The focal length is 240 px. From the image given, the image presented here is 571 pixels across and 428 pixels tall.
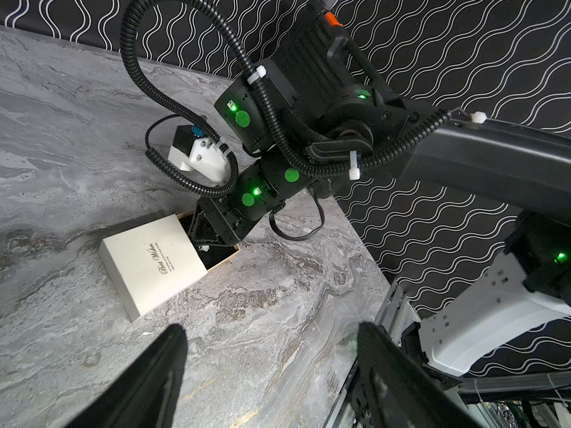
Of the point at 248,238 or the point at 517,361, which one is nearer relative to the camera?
the point at 248,238

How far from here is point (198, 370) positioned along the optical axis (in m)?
0.30

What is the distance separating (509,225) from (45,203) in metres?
0.84

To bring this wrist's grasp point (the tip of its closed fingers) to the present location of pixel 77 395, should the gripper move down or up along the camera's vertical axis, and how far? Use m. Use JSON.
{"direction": "down", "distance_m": 0.113}

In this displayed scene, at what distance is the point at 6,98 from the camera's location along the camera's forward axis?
11.24 inches

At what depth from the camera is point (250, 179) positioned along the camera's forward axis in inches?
10.75

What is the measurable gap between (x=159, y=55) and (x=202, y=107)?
0.16m

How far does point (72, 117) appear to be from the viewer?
1.088 feet

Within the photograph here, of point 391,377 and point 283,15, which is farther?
point 283,15

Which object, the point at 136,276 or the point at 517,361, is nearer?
the point at 136,276

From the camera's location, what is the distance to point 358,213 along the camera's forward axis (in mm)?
772

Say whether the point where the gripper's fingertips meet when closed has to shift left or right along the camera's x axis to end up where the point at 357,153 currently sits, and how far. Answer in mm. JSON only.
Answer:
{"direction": "right", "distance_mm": 66}

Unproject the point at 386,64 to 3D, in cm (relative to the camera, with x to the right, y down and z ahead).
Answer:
(26.7, -37.4, 63.3)

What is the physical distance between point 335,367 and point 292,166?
0.37 metres

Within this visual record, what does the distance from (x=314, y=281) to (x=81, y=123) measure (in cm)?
47.8

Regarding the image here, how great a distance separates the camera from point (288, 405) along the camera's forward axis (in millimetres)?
353

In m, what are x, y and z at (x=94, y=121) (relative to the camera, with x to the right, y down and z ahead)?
(-0.297, -0.135, 0.351)

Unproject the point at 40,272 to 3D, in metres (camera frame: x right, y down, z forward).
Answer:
(-0.256, 0.057, 0.240)

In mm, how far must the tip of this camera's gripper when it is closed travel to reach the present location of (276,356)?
318

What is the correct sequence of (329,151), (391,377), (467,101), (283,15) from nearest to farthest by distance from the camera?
(391,377)
(329,151)
(467,101)
(283,15)

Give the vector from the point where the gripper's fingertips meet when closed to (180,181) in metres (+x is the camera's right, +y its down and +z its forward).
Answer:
(-0.093, -0.075, 0.120)

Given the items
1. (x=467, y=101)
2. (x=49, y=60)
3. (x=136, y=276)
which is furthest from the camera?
(x=467, y=101)

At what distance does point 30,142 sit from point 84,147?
0.06 m

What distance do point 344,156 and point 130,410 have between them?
0.656 feet

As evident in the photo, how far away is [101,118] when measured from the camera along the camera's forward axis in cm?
36.1

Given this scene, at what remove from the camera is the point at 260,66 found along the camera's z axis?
206 mm

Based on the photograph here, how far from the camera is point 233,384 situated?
31.6 cm
